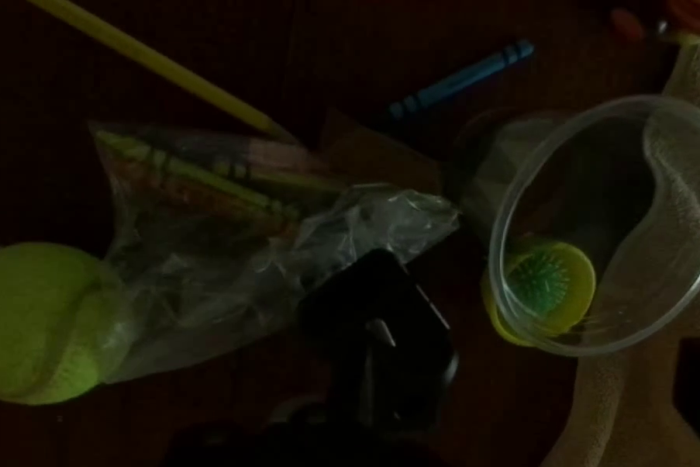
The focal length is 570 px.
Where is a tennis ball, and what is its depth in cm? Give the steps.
Position in the image: (35, 340)
Opposite edges: (21, 244), (45, 403)
Size in pixels = sqrt((45 - 21)**2 + (403 - 244)**2) = 161 px
Actual size ~ 6.0 cm
Depth = focal length * actual size / size in pixels = 570 * 6.0 / 161 = 21.2 cm
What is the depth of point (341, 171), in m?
0.251
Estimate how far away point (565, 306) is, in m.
0.300
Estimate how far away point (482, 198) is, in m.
0.260
